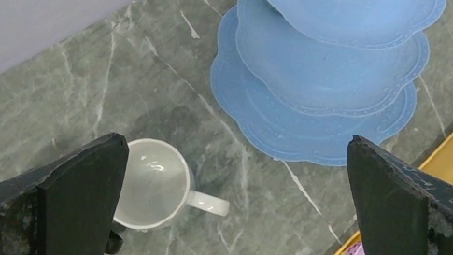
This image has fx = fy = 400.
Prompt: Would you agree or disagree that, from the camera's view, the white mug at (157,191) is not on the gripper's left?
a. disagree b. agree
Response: a. disagree

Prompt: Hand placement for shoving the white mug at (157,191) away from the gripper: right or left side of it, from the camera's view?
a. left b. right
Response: b. right

